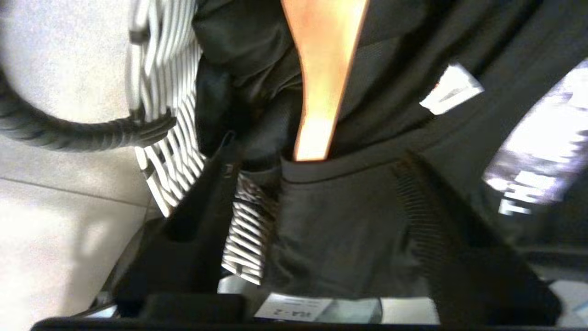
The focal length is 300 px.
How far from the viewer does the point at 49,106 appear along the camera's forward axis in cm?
45.8

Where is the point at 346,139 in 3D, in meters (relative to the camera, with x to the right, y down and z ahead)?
(0.034, -0.019, 0.201)

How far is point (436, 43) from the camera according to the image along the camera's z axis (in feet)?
0.533

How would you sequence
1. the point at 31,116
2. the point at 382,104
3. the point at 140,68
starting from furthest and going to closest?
the point at 382,104, the point at 140,68, the point at 31,116

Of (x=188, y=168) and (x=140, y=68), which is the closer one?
(x=140, y=68)

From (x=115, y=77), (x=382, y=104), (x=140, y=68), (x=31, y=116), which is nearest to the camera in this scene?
(x=31, y=116)

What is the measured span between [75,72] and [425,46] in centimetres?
48.8

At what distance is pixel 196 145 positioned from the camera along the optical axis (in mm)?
237

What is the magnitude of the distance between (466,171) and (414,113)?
7.8 centimetres

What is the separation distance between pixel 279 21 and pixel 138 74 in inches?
3.13

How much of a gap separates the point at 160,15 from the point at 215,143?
10.1 centimetres

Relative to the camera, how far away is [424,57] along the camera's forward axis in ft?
0.548

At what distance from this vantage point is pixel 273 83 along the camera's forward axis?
18.9 cm

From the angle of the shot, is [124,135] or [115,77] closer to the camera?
[124,135]

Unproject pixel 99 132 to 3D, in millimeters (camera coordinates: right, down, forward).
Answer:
(-95, -17, 142)

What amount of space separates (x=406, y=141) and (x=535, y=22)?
0.090 metres

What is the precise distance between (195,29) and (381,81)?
11.5 cm

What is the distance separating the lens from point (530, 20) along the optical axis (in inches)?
6.10

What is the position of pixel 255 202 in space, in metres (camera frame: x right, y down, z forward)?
(-0.037, 0.031, 0.274)

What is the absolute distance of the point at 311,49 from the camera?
14.5 cm

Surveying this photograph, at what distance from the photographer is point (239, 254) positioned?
26.3 cm

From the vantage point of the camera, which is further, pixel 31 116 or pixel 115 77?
pixel 115 77

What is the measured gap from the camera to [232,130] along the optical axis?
0.220m
